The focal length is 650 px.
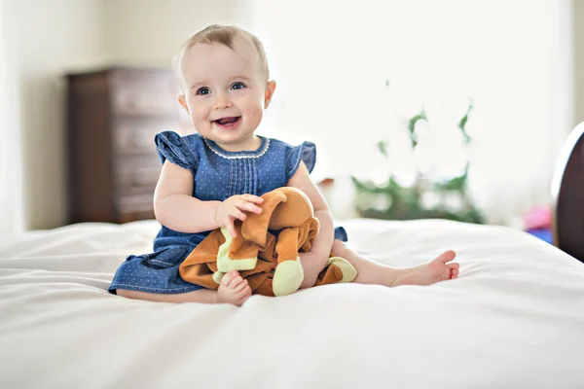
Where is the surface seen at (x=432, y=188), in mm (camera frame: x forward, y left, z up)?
(4191, -913, 41)

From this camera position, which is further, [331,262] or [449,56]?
[449,56]

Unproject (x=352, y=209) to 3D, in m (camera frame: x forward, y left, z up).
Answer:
(4.44, -0.42, -0.10)

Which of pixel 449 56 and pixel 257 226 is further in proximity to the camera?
pixel 449 56

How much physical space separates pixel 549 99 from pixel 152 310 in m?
3.74

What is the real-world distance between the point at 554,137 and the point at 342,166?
1.39m

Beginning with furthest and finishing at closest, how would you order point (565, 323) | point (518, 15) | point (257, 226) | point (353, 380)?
point (518, 15), point (257, 226), point (565, 323), point (353, 380)

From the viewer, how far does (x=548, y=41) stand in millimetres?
4105

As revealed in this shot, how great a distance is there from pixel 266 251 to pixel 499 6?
11.5 ft

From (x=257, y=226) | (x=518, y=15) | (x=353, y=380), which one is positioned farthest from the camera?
(x=518, y=15)

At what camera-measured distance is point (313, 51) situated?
4484 mm

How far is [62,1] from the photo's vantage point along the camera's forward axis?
4.57m

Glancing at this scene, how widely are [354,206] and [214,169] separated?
3121 millimetres

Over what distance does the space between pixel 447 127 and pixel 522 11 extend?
87cm

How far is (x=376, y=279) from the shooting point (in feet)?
4.12

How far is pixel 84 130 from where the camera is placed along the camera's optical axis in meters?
4.34

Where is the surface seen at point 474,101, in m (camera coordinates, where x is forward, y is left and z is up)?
(4.22, -1.19, 0.61)

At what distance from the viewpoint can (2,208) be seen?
3844 mm

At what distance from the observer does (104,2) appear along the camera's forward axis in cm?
499

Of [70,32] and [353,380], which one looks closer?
[353,380]

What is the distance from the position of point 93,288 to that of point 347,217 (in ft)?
11.2

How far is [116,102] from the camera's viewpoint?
4137 mm

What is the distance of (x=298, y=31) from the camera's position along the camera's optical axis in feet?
14.8
